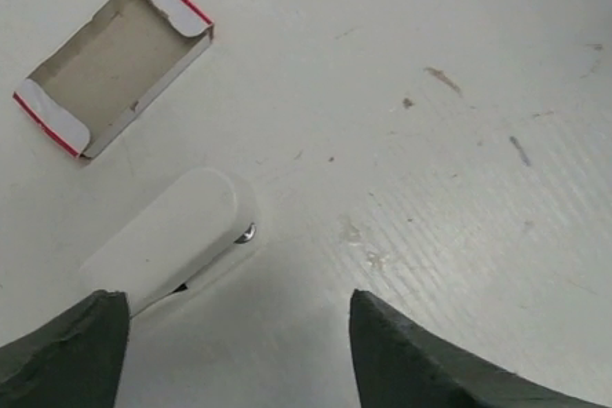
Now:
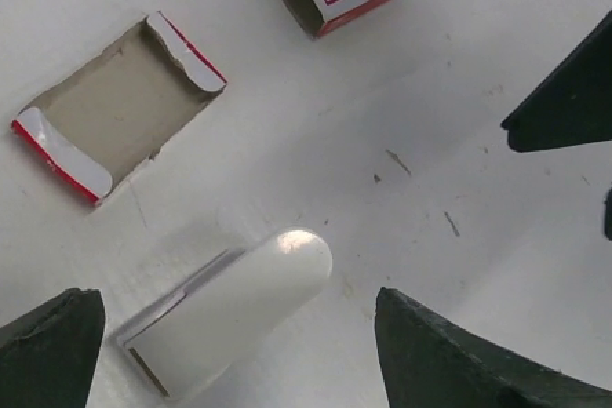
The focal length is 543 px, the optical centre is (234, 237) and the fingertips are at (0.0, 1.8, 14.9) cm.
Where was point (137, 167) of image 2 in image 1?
[118, 120]
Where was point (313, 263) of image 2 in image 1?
[218, 205]
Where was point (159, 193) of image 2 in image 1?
[147, 143]
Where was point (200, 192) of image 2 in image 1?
[189, 138]
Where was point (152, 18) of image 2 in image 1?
out of view
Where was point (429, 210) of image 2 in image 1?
[485, 135]
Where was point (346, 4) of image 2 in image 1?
out of view
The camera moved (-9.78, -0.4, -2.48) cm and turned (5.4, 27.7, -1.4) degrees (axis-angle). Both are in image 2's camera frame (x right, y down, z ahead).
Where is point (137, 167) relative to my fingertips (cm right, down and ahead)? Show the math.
In image 1: (118, 120)
Lens distortion: small
Without the rotation = (118, 120) rotated by (-5.4, -27.7, 1.4) degrees = (-208, 143)
Shift in x = -208 − 137 = -345 px
Pixels from centre = -208 − 234 = -442 px
Depth = (focal length × move right − pixels from centre × move ahead) / shift = (543 × (-9.78) − (-442) × (-2.48)) / (-345) = (-5310.54 − 1096.16) / (-345) = -6406.7 / (-345) = 18.6 cm
Right of the camera = (x − centre x) × depth / focal length = (137 − 234) × 18.6 / 543 = -3.3 cm
Down from the camera = (y − centre y) × depth / focal length = (167 − 237) × 18.6 / 543 = -2.4 cm
From the fingertips = (right, down, depth) − fingertips = (-3.3, -2.4, 18.6) − (0.0, 1.8, 14.9) = (-3.3, -4.2, 3.7) cm
Between the fingers? no
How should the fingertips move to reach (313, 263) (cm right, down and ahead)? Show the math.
In image 1: (218, 205)
Lens distortion: small
Without the rotation = (218, 205) rotated by (-5.4, -27.7, 1.4) degrees = (-71, 252)
Shift in x = -71 − 313 = -384 px
Pixels from centre = -71 − 234 = -305 px
Depth = (focal length × move right − pixels from centre × move ahead) / shift = (543 × (-9.78) − (-305) × (-2.48)) / (-384) = (-5310.54 − 756.4) / (-384) = -6066.94 / (-384) = 15.8 cm
Right of the camera = (x − centre x) × depth / focal length = (313 − 234) × 15.8 / 543 = 2.3 cm
Down from the camera = (y − centre y) × depth / focal length = (263 − 237) × 15.8 / 543 = 0.8 cm
From the fingertips = (right, down, depth) − fingertips = (2.3, 0.8, 15.8) − (0.0, 1.8, 14.9) = (2.3, -1.0, 0.9) cm
Between the fingers? maybe
